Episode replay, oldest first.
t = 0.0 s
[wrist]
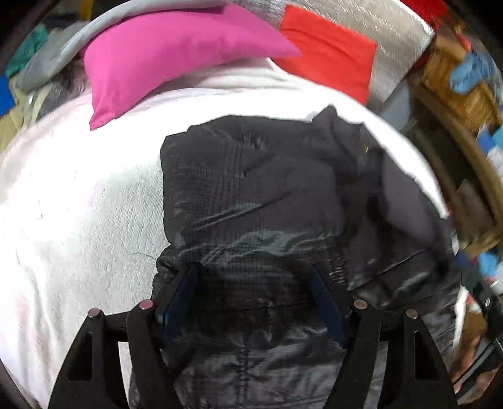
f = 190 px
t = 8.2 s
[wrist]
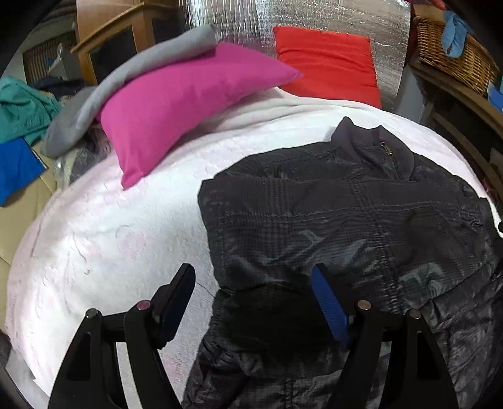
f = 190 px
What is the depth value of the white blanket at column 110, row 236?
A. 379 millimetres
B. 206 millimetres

B

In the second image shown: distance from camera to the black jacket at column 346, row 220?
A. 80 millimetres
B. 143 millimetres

B

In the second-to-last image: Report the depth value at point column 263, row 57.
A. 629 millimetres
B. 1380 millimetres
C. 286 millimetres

C

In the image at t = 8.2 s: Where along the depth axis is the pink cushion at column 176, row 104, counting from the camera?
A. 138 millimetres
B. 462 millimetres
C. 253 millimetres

C

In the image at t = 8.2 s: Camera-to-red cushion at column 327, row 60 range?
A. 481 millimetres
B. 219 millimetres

A

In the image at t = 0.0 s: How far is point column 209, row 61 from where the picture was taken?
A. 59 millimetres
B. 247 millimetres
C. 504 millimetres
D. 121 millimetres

B

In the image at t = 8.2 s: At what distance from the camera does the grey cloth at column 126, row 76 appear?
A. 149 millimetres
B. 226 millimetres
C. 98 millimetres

B

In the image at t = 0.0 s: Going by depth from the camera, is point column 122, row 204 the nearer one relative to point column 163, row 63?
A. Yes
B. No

A

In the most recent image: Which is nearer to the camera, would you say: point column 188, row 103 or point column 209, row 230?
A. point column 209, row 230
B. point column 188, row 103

A

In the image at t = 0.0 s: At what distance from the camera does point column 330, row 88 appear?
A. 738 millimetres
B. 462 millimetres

B

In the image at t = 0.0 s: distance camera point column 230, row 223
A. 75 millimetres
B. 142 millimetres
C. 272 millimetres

B

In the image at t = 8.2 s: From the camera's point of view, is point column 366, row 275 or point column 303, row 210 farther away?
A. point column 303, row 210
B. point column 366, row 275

A

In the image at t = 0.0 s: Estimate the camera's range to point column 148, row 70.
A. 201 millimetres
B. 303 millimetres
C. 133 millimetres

A

